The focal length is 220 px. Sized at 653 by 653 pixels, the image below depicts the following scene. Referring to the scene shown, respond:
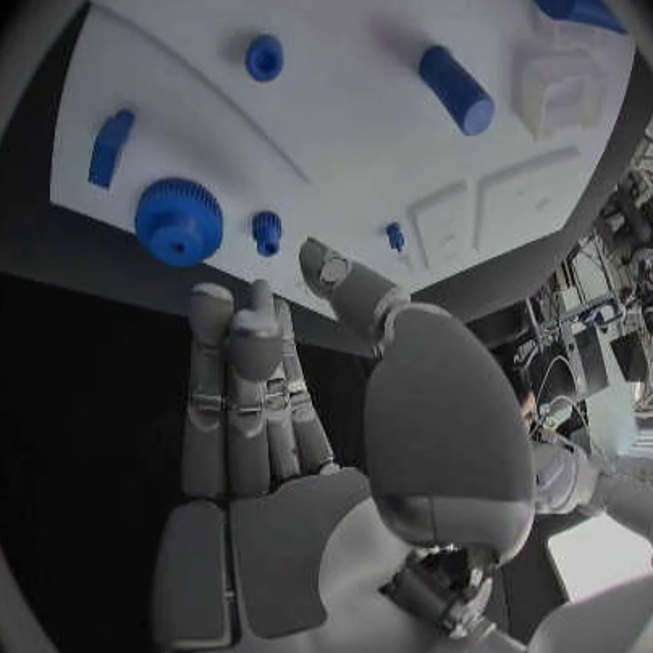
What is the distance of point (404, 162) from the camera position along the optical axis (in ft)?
0.412

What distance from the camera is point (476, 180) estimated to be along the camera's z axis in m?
0.140

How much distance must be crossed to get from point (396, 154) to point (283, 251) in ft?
0.369

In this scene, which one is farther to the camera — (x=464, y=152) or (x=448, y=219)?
(x=448, y=219)

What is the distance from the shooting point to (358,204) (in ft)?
0.519

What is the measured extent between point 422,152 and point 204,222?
14.4 cm

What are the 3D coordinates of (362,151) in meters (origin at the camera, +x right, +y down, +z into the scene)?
(0.020, -0.083, 0.114)

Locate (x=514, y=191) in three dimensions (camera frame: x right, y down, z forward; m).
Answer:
(0.173, -0.106, 0.144)

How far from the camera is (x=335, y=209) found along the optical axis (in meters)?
0.159

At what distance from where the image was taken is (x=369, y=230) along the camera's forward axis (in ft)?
0.609

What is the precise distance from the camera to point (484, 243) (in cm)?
21.8

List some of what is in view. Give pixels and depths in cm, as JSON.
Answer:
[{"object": "blue toothed wheel", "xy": [176, 222], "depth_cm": 10.9}, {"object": "small blue peg", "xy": [265, 230], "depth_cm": 14.2}]

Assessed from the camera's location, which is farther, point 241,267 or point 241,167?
point 241,267

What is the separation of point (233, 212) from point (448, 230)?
0.625 feet

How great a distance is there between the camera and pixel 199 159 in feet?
0.326

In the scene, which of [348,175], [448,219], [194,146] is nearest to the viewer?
[194,146]

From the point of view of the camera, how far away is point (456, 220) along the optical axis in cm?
17.7

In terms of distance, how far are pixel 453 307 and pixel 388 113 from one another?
17.31 inches
